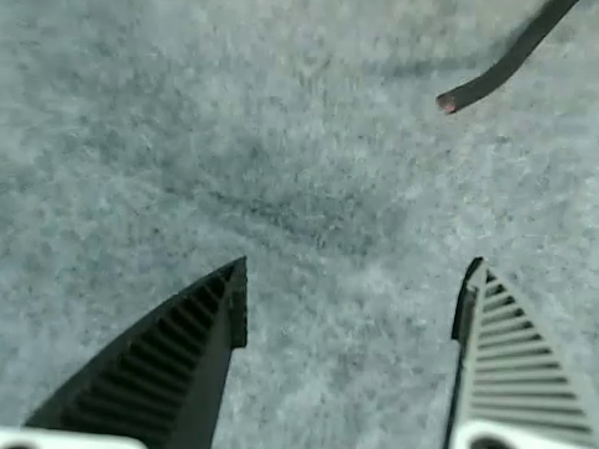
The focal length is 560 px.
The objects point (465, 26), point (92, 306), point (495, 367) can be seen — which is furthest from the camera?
point (465, 26)

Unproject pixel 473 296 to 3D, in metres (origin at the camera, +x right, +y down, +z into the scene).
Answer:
(0.034, 0.014, 0.112)

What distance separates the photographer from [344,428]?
0.141 meters

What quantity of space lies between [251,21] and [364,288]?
3.34 inches

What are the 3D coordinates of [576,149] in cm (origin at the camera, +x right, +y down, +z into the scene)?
(7.8, -2.2, 16.2)

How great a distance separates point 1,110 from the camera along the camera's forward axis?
153 millimetres

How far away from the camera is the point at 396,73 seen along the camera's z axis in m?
0.163

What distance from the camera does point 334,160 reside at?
156 mm

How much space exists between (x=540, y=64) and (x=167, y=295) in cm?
12.6

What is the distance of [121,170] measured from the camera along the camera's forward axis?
5.95 inches

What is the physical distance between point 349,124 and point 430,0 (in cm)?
4.9

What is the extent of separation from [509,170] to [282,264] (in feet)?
0.226

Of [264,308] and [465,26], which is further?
[465,26]

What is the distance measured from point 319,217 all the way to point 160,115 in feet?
0.175

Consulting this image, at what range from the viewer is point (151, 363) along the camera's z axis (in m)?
0.096

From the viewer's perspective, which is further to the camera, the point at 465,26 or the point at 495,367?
the point at 465,26

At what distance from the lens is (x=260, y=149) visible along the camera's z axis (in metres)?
0.155

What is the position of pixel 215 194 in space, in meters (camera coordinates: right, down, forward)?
(-0.023, -0.008, 0.152)

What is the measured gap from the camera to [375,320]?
5.79 inches

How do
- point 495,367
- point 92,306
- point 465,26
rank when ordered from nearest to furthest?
point 495,367
point 92,306
point 465,26

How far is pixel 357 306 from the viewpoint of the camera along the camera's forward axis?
0.148m

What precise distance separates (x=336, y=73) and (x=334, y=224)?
0.149ft
